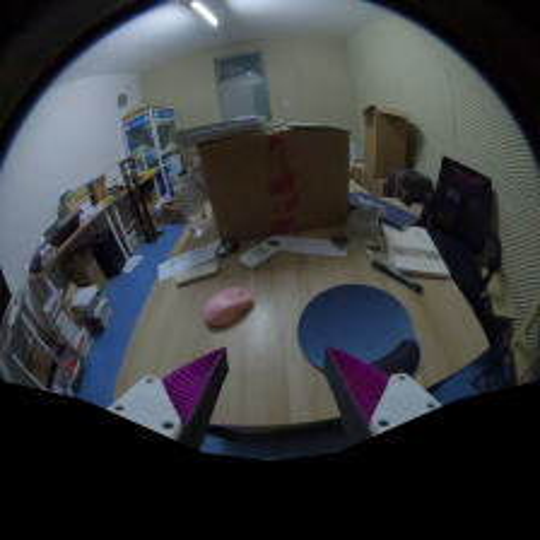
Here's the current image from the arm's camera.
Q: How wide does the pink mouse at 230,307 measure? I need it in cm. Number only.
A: 6.7
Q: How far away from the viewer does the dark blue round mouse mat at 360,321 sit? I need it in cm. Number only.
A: 36.2
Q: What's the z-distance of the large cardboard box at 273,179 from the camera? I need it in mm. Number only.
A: 530
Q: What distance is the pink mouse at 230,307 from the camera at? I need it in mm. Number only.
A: 398
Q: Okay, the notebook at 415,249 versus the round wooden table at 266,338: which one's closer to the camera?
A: round wooden table
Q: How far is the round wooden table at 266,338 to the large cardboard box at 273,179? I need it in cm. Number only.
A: 40.0
